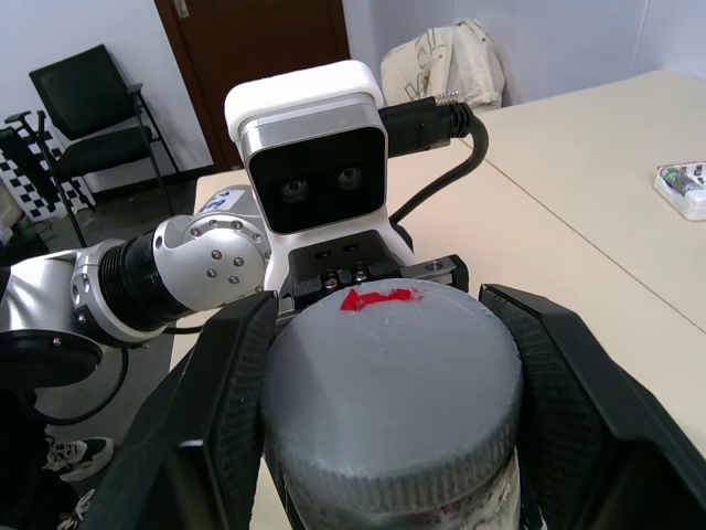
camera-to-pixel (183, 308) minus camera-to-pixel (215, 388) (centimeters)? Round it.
The distance from the camera to pixel (183, 308) exceeds that to pixel (215, 388) by 19 cm.
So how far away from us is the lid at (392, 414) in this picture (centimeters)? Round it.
The lid at (392, 414) is at a depth of 7 cm.
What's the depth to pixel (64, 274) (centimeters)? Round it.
From the viewpoint of this photo, pixel (64, 274) is 26 cm away.
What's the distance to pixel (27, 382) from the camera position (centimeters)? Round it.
The camera's distance to pixel (27, 382) comes out to 25 cm.
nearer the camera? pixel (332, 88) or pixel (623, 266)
Between pixel (332, 88) and pixel (623, 266), the lens is nearest to pixel (332, 88).
